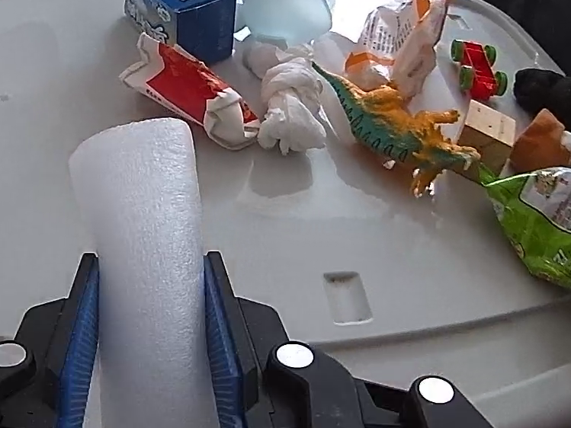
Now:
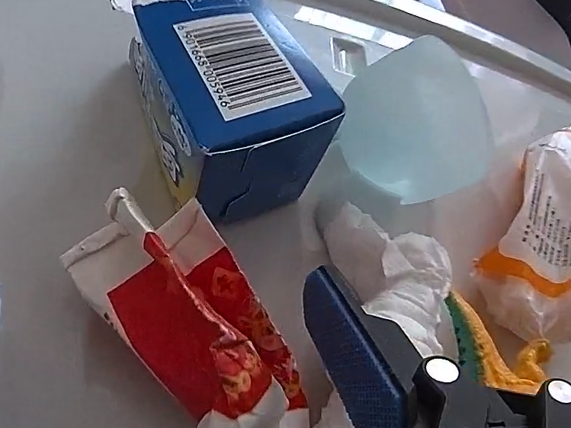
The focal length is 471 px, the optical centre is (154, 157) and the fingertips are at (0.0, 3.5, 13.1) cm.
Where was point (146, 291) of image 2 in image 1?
[164, 75]
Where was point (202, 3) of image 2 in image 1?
out of view
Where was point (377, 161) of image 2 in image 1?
[269, 24]
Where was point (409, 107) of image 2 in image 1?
out of view
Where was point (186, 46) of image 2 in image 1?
out of view
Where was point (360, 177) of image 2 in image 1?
[262, 34]
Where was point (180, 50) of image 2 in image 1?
out of view
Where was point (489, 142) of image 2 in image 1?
[325, 0]
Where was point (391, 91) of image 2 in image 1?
out of view
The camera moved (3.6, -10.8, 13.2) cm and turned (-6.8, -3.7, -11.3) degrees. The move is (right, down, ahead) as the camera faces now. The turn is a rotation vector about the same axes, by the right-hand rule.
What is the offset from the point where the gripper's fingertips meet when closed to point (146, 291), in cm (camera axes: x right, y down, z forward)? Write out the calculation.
Same point in image 1: (164, 75)
Lens distortion: small
Without the rotation = (164, 75) rotated by (6.8, 3.7, 11.3) degrees = (217, 22)
Parallax in y = 22 − 291 = -269 px
Pixels from centre = 22 − 157 = -135 px
Depth = (focal length × move down − pixels from centre × move ahead) / parallax = (471 × (-10.8) − (-135) × 13.2) / (-269) = (-5086.8 − (-1782)) / (-269) = -3304.8 / (-269) = 12.3 cm
Right of the camera = (x − centre x) × depth / focal length = (146 − 154) × 12.3 / 471 = -0.2 cm
Down from the camera = (y − centre y) × depth / focal length = (291 − 157) × 12.3 / 471 = 3.5 cm
From the fingertips = (right, down, depth) − fingertips = (-0.2, 3.5, 12.3) − (0.0, 3.5, 13.1) = (-0.2, 0.0, -0.8) cm
Is that point where the fingertips would close? yes
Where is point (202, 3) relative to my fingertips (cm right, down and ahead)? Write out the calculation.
Same point in image 1: out of view, so can't triangulate
Depth by eye ≈ 14.8 cm
Right of the camera ≈ 1.6 cm
Down from the camera ≈ -5.1 cm
From the fingertips = (right, down, depth) − fingertips = (1.6, -5.1, 14.8) − (0.0, 3.5, 13.1) = (1.6, -8.6, 1.7) cm
Is that point where the fingertips would close? no
